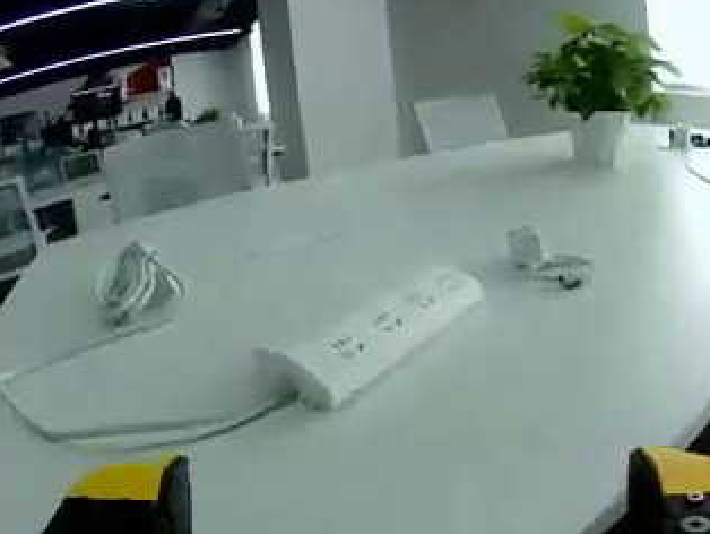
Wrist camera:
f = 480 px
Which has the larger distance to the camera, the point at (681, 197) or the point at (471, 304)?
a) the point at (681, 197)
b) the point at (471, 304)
a
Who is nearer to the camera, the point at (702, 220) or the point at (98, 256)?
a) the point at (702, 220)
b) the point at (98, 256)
a
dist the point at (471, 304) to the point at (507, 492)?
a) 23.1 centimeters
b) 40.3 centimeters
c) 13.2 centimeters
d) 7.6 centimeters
a
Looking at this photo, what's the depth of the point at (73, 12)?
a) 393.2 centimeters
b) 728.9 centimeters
a
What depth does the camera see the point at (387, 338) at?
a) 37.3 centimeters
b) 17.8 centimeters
a
